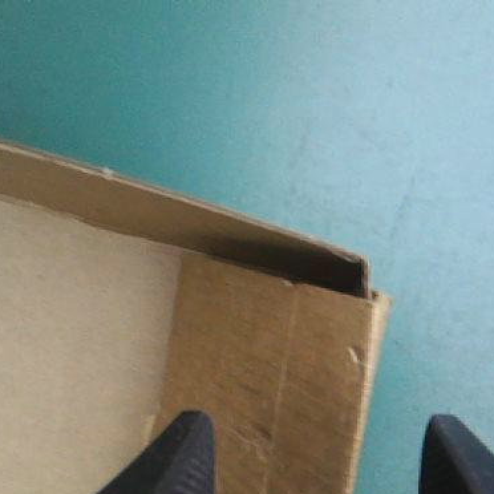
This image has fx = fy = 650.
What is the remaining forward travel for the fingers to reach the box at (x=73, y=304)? 14.0 centimetres along the approach axis.
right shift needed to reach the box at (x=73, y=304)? No.
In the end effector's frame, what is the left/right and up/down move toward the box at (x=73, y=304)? Move the gripper 9.6 centimetres to the left and 2.6 centimetres down.
